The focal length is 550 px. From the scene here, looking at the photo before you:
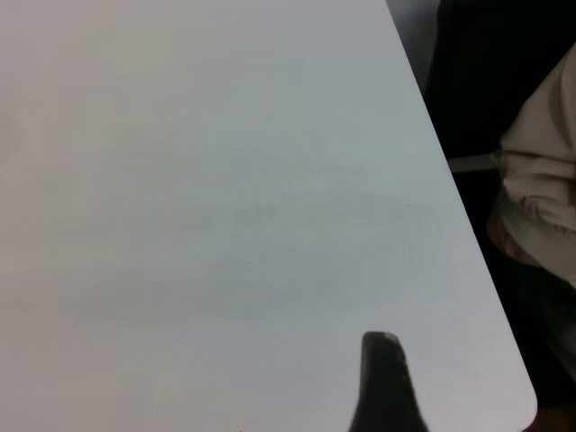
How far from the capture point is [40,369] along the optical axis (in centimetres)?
43.3

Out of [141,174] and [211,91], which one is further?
[211,91]

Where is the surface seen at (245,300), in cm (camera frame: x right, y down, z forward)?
(-3.3, 6.9, 47.5)

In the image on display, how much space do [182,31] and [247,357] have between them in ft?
1.333

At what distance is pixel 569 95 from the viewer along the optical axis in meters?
0.686

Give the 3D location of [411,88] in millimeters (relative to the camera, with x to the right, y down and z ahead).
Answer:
(147, -151, 629)

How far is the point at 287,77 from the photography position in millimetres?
625

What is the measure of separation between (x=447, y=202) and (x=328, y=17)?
0.294 metres

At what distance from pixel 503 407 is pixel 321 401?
0.145 m

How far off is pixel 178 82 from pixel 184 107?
38mm

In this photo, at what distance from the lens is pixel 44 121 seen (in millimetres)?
567

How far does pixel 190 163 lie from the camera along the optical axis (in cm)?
55.1

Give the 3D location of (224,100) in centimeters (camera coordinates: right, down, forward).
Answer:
(-6.4, -13.2, 60.0)

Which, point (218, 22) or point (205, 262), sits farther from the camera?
point (218, 22)

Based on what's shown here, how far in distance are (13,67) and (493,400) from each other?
1.905 feet

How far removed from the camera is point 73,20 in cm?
65.3

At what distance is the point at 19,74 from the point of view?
60.0 centimetres

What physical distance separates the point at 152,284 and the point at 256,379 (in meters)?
0.123

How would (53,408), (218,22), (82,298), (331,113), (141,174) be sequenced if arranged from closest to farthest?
1. (53,408)
2. (82,298)
3. (141,174)
4. (331,113)
5. (218,22)

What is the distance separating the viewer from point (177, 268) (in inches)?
19.18

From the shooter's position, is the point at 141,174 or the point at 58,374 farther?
the point at 141,174

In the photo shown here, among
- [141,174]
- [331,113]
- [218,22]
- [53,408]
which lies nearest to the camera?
[53,408]

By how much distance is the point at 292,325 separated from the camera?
1.528 ft
